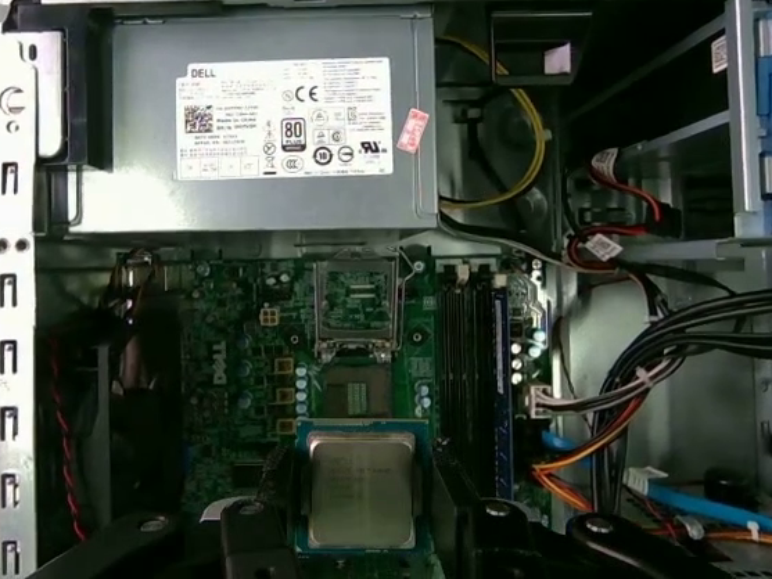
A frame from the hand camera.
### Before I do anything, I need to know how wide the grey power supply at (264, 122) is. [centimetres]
7.9 cm

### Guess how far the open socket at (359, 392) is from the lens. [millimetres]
334 mm

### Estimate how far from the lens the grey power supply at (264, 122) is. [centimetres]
19.7 cm

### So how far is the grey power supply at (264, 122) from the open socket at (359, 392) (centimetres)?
19.4 cm

